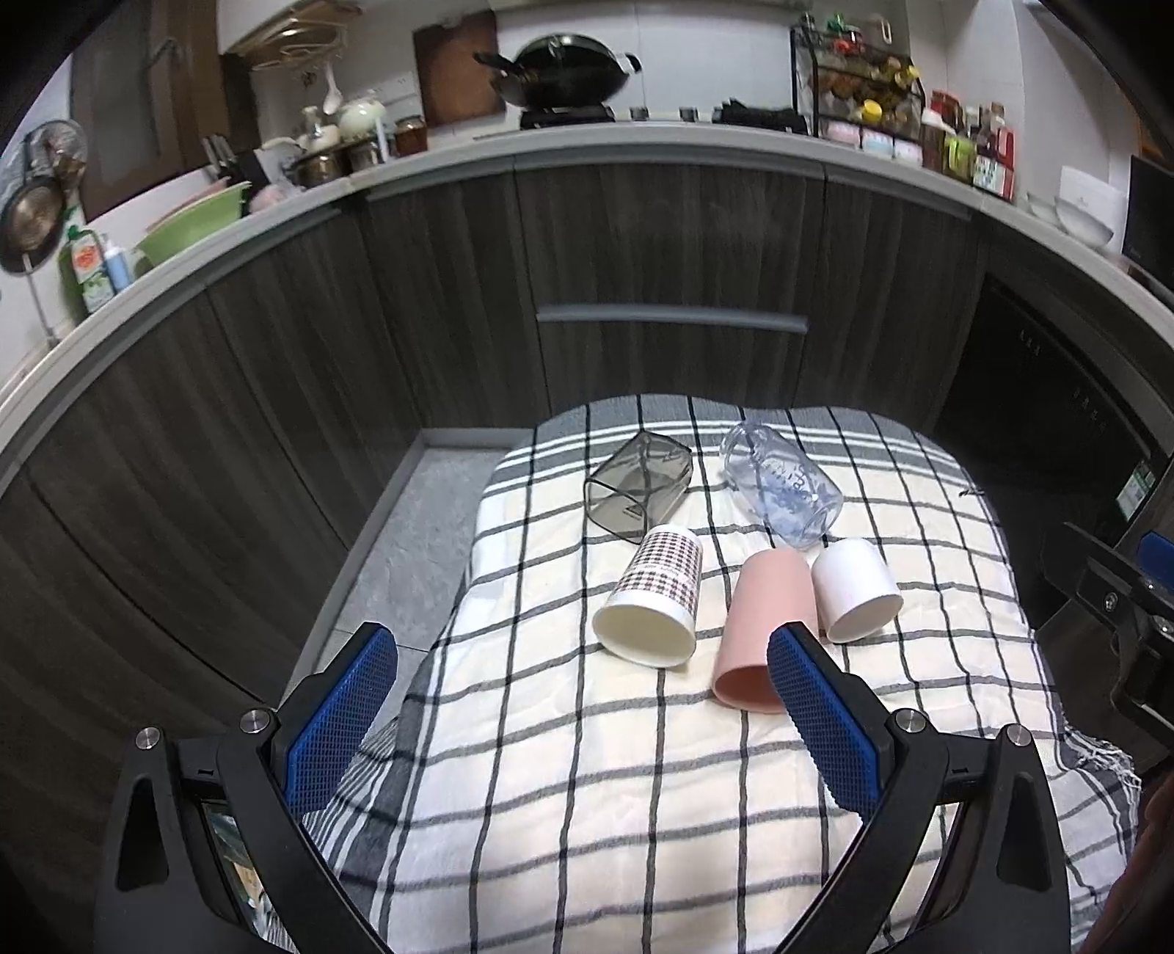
Which side edge of the image, left or right, would the short cup near (855,591) reach first if pushed sideways along the shortest route out?
A. right
B. left
=> A
Panning a tight window horizontally from the short cup near (855,591) toward the patterned cup near (652,595): is that a pan to the left or right?
A. right
B. left
=> B
